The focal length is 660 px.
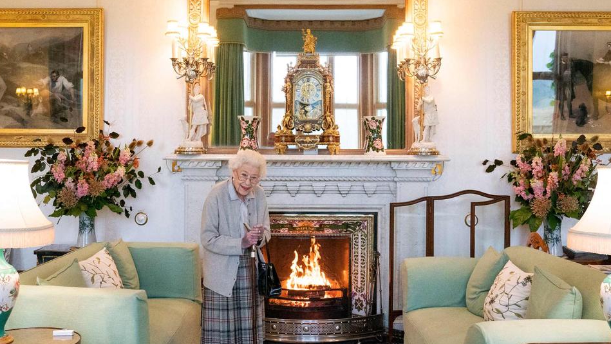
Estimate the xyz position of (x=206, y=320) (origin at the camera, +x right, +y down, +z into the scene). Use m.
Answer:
(-0.58, 0.87, 3.83)

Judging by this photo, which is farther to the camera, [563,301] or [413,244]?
[413,244]

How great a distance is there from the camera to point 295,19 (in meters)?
5.88

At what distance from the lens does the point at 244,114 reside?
19.2 ft

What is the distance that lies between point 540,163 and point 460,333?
1963 mm

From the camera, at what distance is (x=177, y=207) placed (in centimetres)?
584

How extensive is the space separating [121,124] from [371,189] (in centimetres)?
228

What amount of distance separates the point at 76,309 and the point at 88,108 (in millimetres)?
3093

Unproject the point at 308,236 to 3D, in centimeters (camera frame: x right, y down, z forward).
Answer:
(3, 57, 579)

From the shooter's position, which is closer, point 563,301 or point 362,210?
point 563,301

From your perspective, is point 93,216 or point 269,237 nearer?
point 269,237

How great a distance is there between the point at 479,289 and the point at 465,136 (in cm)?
185

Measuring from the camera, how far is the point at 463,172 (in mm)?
5787

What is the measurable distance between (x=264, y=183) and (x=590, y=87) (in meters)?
2.97

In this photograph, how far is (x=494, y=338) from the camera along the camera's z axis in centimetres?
285

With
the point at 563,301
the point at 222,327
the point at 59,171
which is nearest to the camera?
the point at 563,301

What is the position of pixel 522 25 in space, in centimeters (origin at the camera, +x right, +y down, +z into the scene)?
(189, -127, 572)

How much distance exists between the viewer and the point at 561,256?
17.5ft

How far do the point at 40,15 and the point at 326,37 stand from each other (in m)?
2.52

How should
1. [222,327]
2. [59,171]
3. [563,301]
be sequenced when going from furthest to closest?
[59,171] → [222,327] → [563,301]

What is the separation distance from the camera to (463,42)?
5.80m

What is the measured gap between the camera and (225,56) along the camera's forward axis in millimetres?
5875

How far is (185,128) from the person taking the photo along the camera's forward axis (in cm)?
572
